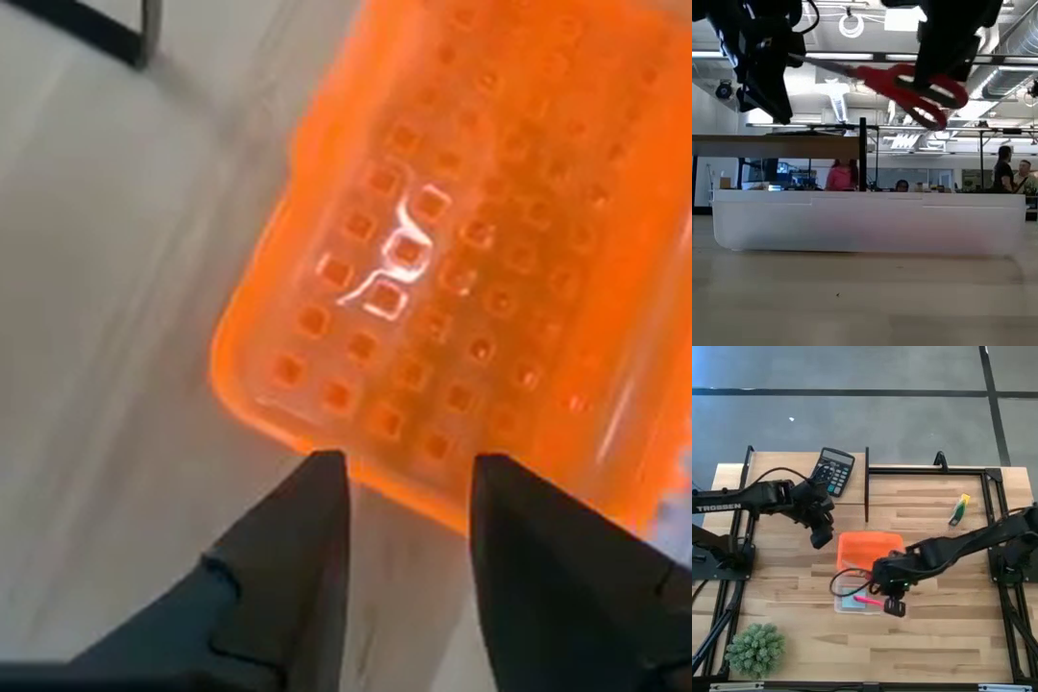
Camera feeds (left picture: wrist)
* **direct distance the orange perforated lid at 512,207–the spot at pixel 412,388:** 7 cm
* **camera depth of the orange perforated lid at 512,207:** 29 cm
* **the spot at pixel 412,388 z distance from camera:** 27 cm
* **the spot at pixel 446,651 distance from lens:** 26 cm
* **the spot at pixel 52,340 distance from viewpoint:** 25 cm
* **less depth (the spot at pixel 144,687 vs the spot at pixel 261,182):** the spot at pixel 144,687
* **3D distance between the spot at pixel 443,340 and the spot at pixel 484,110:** 8 cm
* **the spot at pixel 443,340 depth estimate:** 27 cm
